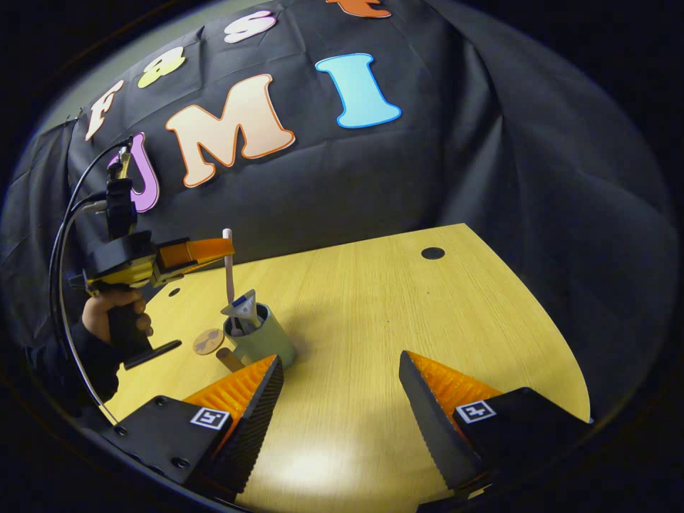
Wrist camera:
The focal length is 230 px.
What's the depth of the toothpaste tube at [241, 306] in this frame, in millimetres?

250

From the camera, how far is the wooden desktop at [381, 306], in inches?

14.8

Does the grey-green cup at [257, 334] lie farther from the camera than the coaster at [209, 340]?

No.

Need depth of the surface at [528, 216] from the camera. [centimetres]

55.0

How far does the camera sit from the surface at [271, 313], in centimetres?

28.3

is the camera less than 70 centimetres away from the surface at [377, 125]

Yes.

